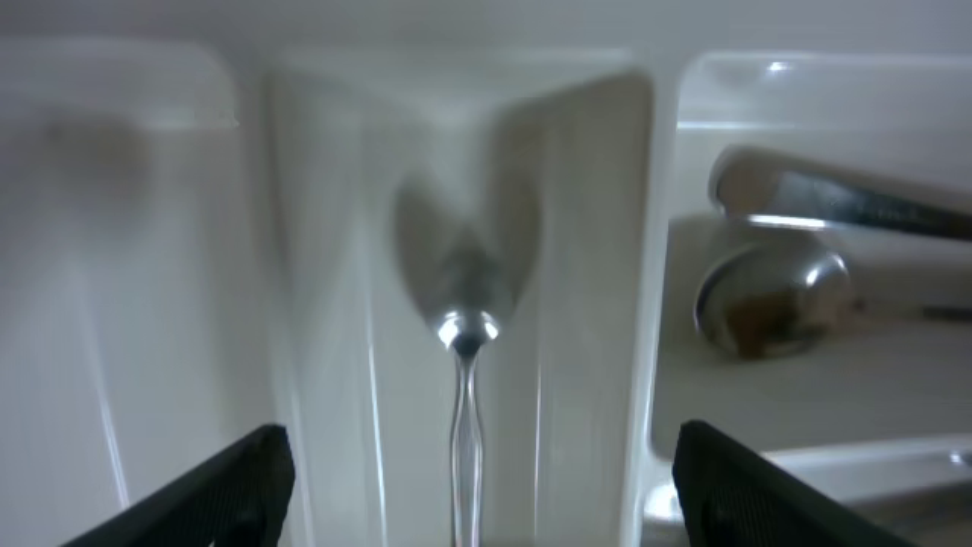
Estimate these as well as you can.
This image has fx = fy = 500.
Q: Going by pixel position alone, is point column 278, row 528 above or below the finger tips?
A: In the camera image, point column 278, row 528 is below the finger tips.
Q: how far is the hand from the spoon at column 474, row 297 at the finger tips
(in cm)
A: 6.8 centimetres away.
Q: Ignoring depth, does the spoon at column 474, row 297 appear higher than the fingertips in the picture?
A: Yes.
